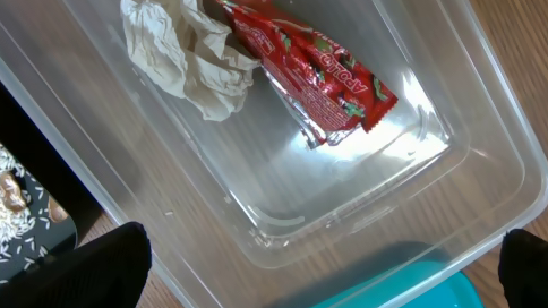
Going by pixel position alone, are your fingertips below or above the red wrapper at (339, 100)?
Below
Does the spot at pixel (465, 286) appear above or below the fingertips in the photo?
Below
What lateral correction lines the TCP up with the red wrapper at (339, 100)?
0.8 cm right
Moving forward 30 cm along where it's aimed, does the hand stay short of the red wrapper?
No
